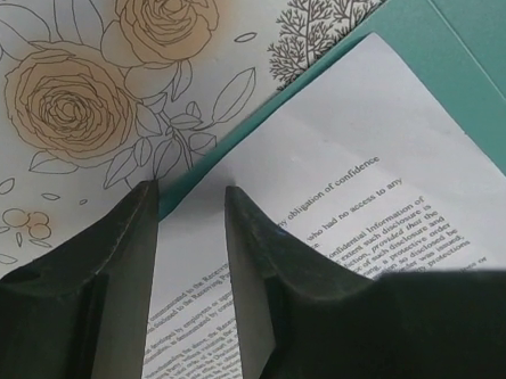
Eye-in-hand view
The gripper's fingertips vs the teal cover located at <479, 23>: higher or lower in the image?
lower
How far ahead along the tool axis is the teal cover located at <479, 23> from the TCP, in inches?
0.8 inches
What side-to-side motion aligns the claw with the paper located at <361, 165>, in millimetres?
right by 56 millimetres
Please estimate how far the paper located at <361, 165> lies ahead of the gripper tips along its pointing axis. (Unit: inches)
0.2 inches
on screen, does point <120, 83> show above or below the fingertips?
above
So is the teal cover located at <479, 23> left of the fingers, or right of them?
right
